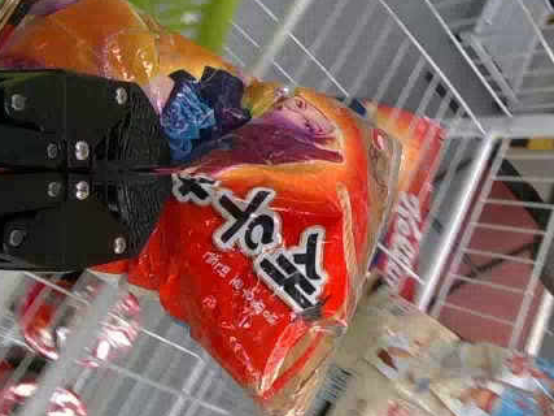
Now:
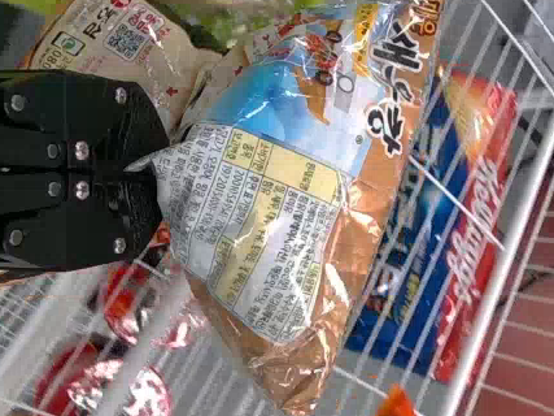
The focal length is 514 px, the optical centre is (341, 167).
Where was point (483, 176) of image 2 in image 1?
[405, 211]
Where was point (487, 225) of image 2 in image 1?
[407, 260]
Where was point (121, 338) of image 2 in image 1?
[39, 354]
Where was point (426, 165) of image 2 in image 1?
hidden
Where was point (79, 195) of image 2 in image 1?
on the gripper
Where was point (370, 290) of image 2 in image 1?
hidden
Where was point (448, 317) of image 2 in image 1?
hidden
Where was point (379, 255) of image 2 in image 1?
hidden
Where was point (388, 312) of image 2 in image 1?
hidden
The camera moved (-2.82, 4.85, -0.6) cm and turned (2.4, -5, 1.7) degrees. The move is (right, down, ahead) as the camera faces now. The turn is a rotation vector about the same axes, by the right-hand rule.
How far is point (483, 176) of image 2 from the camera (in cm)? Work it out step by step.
Match in image 1: (405, 211)
Lens distortion: small
With the camera's turn undone = (405, 211) rotated by (-2.4, 5, -1.7) degrees = (453, 231)
Shift in y = 231 - 176 = 55 px
Pixels from centre = 231 - 167 = 64 px
Depth = (focal length * move down - pixels from centre * move ahead) / shift = (514 * 4.85 - 64 * (-0.6)) / 55 = (2492.9 - (-38.4)) / 55 = 2531.3 / 55 = 46.0 cm
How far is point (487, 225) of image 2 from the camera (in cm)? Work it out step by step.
Match in image 1: (407, 260)
Lens distortion: small
With the camera's turn undone = (407, 260) rotated by (-2.4, 5, -1.7) degrees = (457, 281)
Shift in y = 281 - 225 = 56 px
Pixels from centre = 281 - 167 = 114 px
Depth = (focal length * move down - pixels from centre * move ahead) / shift = (514 * 4.85 - 114 * (-0.6)) / 56 = (2492.9 - (-68.4)) / 56 = 2561.3 / 56 = 45.7 cm
